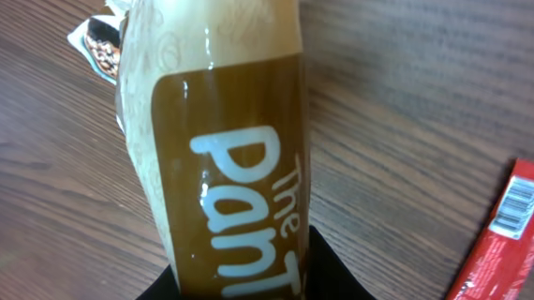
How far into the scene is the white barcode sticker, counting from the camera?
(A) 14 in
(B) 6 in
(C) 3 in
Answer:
(B)
